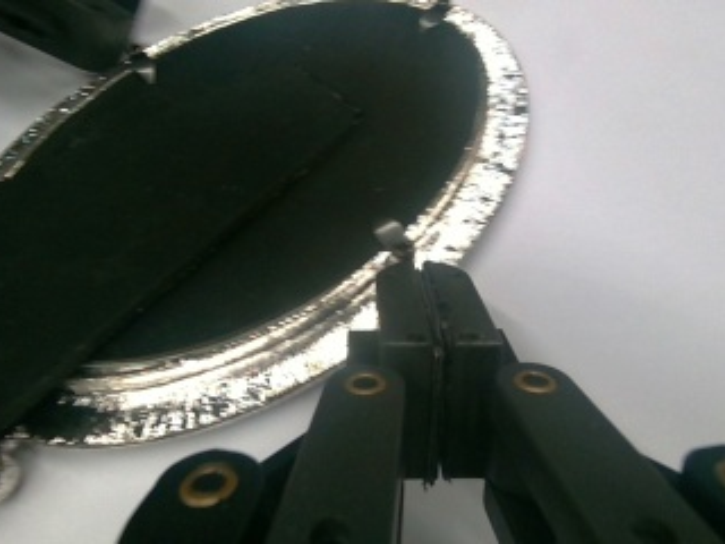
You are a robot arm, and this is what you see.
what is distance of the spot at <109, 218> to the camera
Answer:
129 millimetres
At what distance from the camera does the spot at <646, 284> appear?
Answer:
117 millimetres
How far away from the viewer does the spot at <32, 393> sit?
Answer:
105 millimetres
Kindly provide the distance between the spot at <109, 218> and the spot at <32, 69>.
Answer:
83 millimetres
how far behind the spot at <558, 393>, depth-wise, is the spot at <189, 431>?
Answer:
40 millimetres
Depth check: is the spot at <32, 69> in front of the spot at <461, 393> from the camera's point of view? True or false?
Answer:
False
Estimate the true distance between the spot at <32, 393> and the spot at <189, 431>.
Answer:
34 millimetres
